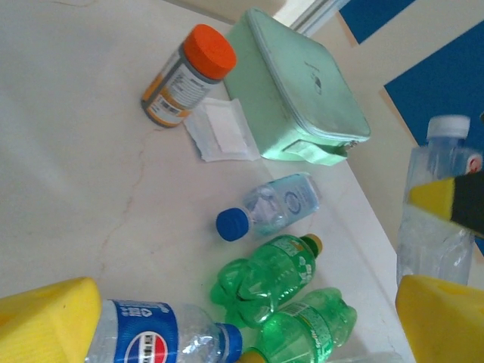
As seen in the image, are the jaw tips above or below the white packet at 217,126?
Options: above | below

below

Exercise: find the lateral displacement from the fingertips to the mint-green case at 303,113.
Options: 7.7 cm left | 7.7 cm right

7.7 cm right

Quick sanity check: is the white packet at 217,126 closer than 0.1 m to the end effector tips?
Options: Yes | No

No

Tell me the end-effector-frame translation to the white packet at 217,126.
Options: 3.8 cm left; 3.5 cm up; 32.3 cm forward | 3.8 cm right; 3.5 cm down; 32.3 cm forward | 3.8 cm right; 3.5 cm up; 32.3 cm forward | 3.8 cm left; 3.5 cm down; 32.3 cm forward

3.8 cm left; 3.5 cm down; 32.3 cm forward

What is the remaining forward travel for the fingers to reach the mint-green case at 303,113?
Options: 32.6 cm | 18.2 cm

32.6 cm

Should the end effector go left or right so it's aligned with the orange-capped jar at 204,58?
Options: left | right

left

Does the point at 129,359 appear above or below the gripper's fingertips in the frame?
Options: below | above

below

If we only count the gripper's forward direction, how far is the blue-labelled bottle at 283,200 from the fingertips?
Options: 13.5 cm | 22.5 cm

22.5 cm

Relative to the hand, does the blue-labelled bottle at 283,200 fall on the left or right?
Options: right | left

right

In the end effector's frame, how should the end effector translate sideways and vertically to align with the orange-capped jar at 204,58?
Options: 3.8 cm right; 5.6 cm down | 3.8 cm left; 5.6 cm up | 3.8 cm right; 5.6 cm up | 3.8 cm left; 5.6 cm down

3.8 cm left; 5.6 cm up

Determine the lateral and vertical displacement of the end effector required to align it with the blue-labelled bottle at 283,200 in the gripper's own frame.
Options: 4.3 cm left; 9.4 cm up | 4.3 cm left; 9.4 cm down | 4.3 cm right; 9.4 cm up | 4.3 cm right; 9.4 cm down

4.3 cm right; 9.4 cm down

